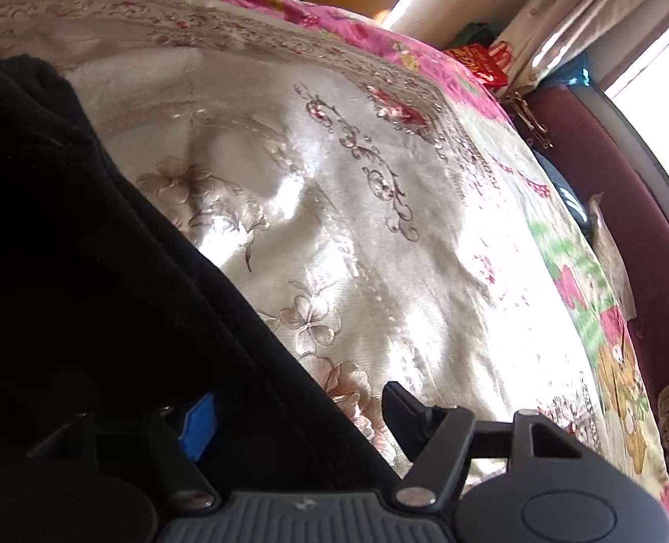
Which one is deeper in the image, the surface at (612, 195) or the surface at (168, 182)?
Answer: the surface at (612, 195)
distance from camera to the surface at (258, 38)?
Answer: 48.1 cm
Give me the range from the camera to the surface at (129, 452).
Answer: 6.6 cm
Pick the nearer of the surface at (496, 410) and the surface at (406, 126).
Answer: the surface at (496, 410)
